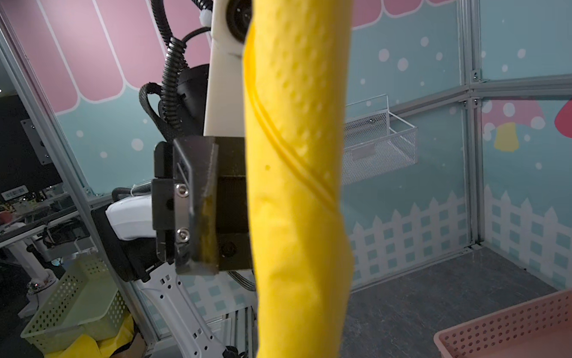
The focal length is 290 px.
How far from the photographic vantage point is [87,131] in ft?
2.256

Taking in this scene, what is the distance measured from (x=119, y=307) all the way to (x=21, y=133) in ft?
1.607

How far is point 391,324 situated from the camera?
653 millimetres

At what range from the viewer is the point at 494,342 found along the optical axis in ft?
1.717

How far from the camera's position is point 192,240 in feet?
0.469

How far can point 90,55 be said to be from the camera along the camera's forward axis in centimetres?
65.6

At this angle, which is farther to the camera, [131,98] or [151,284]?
[131,98]

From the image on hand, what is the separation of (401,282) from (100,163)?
0.829m

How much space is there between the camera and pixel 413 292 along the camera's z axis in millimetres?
728

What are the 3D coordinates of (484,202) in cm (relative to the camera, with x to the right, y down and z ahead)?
(58.7, 6.7, 84.2)

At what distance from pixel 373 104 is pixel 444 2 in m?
0.282

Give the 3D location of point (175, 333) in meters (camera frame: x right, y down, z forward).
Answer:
(-0.182, 0.239, 0.460)

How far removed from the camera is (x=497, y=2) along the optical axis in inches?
26.35

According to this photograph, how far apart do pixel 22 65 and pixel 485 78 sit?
1076 mm

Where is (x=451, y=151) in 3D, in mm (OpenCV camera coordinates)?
(472, -70, 824)

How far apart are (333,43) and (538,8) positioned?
0.788 meters

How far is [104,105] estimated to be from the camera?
0.682 m

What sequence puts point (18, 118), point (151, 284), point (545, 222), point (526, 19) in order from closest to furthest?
point (151, 284), point (526, 19), point (545, 222), point (18, 118)

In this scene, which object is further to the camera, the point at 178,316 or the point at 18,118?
the point at 18,118

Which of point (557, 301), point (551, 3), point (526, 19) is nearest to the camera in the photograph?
point (557, 301)

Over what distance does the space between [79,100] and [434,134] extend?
89.6cm

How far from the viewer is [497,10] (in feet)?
2.209

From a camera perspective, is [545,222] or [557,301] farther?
[545,222]
